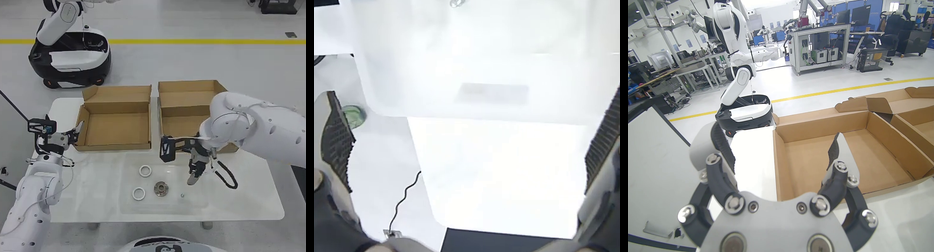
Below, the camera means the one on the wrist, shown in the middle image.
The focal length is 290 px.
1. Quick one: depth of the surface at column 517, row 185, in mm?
401 millimetres
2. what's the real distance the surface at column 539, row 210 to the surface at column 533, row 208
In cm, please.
0.9 centimetres
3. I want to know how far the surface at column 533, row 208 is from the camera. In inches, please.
16.7 inches
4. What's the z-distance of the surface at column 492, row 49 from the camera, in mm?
284 millimetres
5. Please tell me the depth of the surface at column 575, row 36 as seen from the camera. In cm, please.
25.9 centimetres
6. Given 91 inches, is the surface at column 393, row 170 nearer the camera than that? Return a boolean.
true
